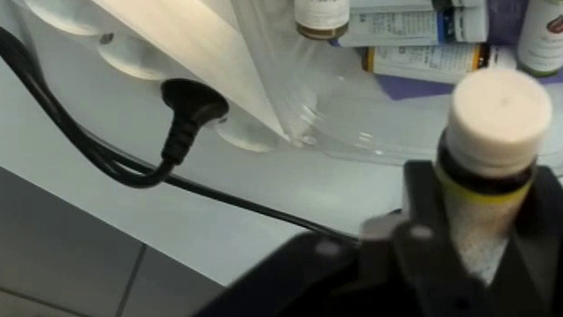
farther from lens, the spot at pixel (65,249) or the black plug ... the spot at pixel (65,249)
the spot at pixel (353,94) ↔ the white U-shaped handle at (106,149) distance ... not in the image
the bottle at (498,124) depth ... 13.2 cm
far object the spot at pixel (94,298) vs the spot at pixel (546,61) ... the spot at pixel (94,298)
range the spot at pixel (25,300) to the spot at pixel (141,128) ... 89.3 cm
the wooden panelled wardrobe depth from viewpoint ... wooden panelled wardrobe not visible
